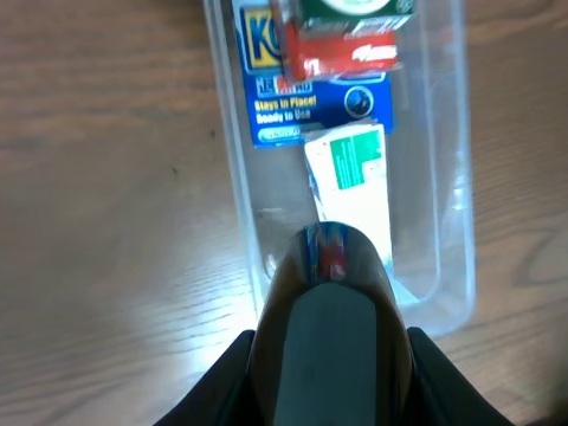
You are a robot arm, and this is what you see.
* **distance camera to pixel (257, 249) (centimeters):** 30.5
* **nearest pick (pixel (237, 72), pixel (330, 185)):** pixel (330, 185)
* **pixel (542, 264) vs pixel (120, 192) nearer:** pixel (120, 192)
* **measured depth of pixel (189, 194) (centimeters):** 29.3
